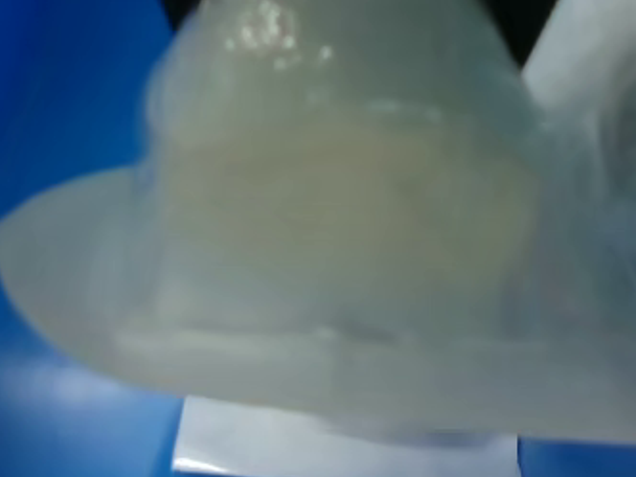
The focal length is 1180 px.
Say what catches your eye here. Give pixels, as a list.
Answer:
- cotton packet [353,175]

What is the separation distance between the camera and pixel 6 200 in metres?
0.27

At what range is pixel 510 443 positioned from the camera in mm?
254

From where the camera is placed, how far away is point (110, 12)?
0.29m

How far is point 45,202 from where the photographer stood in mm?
267

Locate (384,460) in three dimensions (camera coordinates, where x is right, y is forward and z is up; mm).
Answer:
(14, 248, -46)

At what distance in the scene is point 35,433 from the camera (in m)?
0.25

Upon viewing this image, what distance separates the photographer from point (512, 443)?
0.26 metres

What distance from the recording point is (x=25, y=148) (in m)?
0.27

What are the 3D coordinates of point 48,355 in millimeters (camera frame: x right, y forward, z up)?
(-57, 254, -25)

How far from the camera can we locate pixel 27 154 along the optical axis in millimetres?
273

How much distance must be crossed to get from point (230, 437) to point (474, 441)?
0.05 metres
